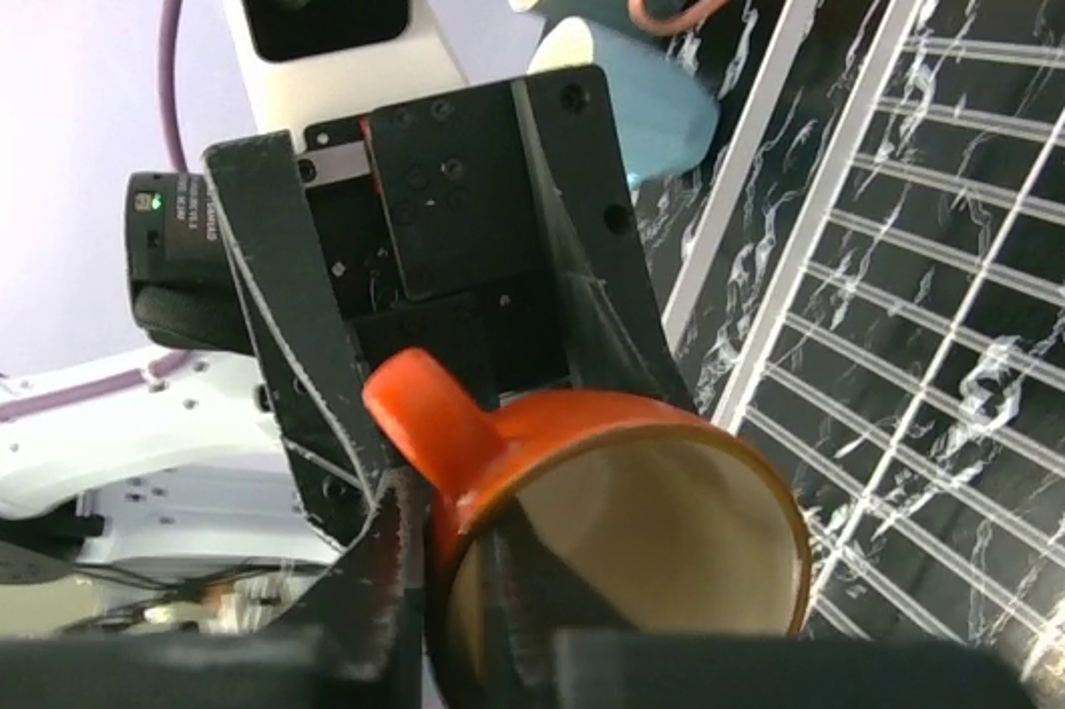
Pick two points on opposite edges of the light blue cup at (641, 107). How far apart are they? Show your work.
Real size ≈ 12.5 cm
Opposite edges: (565, 21), (694, 167)
Apparent size = √((694 - 565)² + (167 - 21)²) = 195 px
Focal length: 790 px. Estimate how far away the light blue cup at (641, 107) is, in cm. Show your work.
Distance from the camera = focal length × real size / apparent size = 790 × 12.5 / 195 = 50.6 cm
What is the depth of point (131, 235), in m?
0.258
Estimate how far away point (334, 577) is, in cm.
9.2
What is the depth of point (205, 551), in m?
0.492
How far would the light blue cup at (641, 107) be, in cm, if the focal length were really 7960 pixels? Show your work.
Distance from the camera = focal length × real size / apparent size = 7960 × 12.5 / 195 = 510.3 cm
